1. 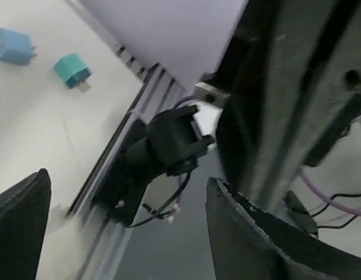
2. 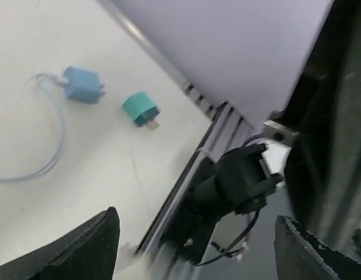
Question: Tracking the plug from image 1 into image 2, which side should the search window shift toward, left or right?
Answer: right

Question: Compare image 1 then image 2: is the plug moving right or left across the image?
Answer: right

